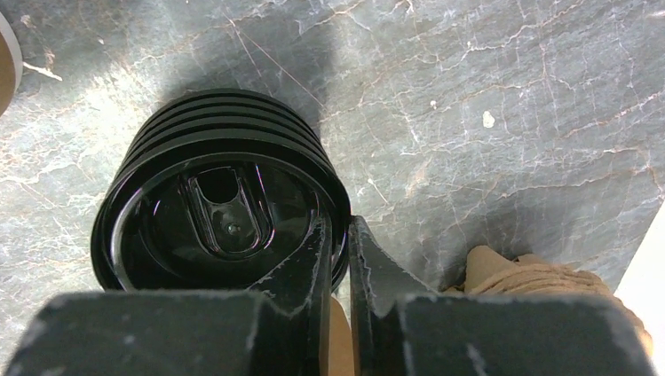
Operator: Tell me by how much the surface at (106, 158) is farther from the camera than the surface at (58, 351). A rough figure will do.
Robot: The range offset of the surface at (106, 158) beyond the surface at (58, 351) is 15 cm.
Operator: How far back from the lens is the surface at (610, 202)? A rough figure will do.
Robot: The camera sees the surface at (610, 202) at a depth of 25 cm.
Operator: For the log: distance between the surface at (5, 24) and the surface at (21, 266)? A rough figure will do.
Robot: The estimated distance from the surface at (21, 266) to the surface at (5, 24) is 13 cm.
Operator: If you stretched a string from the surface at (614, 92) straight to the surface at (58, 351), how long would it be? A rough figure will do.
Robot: Measured in 3D, the distance from the surface at (614, 92) to the surface at (58, 351) is 26 cm.
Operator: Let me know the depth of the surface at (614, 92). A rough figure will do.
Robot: The surface at (614, 92) appears at a camera distance of 20 cm.
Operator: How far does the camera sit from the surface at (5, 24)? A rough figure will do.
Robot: The surface at (5, 24) has a depth from the camera of 14 cm.
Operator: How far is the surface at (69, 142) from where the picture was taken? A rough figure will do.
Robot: Relative to the camera, the surface at (69, 142) sits at a depth of 18 cm.
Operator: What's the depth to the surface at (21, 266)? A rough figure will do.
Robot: The distance between the lens and the surface at (21, 266) is 21 cm.
